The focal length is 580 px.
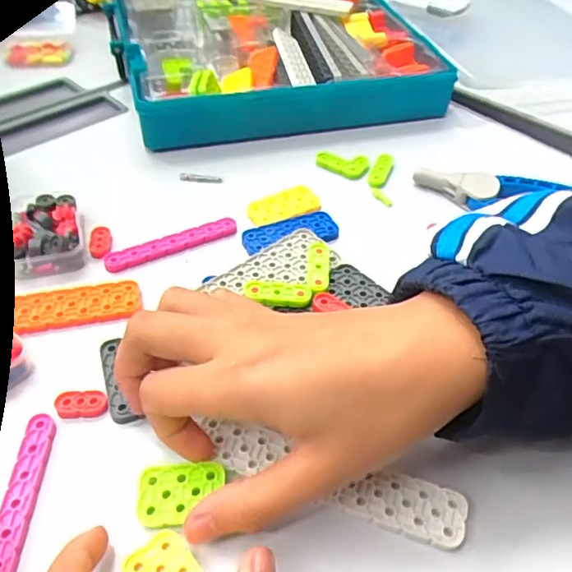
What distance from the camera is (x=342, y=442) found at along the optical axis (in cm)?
21.7

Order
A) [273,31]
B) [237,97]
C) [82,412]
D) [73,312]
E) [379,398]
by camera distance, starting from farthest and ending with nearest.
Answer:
[273,31]
[237,97]
[73,312]
[82,412]
[379,398]

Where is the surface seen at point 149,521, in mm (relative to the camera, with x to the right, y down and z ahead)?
(-57, 99, 244)

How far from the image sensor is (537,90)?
20.31 inches

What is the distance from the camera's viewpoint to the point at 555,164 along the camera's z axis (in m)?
0.478

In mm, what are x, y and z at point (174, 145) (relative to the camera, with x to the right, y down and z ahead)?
(-85, -108, 445)

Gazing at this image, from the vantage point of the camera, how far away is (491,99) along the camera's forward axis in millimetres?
506

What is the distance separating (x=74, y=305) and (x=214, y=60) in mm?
279

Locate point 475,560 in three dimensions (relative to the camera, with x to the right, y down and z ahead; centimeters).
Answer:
(8.0, 11.5, 24.5)

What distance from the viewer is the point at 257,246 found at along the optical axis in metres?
0.368

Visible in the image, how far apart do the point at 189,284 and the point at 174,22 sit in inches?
13.86

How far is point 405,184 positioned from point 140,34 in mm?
319

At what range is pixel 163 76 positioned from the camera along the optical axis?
1.554 ft

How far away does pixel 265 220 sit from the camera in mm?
387

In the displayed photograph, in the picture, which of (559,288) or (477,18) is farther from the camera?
(477,18)

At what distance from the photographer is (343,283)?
340 mm

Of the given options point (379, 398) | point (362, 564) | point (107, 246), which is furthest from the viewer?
point (107, 246)

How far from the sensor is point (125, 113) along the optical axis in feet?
1.600

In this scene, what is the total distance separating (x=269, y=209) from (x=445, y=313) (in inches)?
7.30

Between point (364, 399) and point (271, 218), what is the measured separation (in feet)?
0.647

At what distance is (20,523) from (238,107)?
32.1 centimetres

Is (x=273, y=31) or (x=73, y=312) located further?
(x=273, y=31)

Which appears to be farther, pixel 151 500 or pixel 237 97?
pixel 237 97
